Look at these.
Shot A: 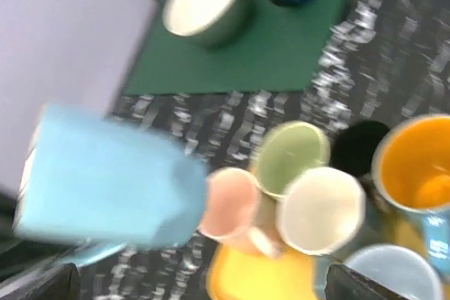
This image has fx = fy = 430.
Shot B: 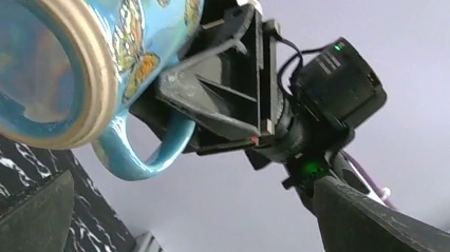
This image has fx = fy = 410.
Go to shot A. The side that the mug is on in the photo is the right.
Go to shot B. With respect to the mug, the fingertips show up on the right side of the frame.
